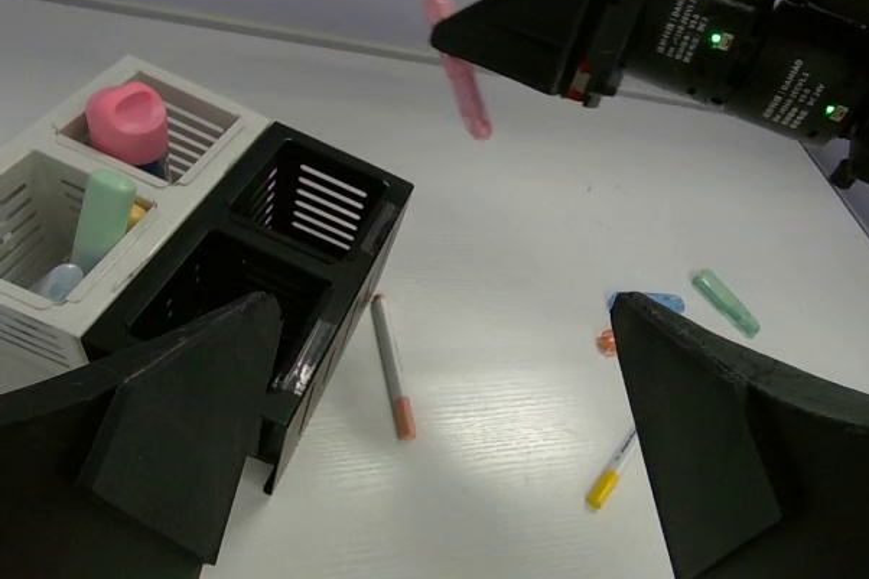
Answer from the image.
Ignoring sideways offset, the smaller white slatted plastic box near x=44, y=319 is ahead of the fingertips along the approach axis by 5.5 centimeters.
Ignoring sideways offset, the pale green marker near x=104, y=211 is ahead of the fingertips along the approach axis by 11.2 centimeters.
The side-to-side move that centers the gripper on the pale green marker near x=104, y=211 is 18.0 centimeters to the left.
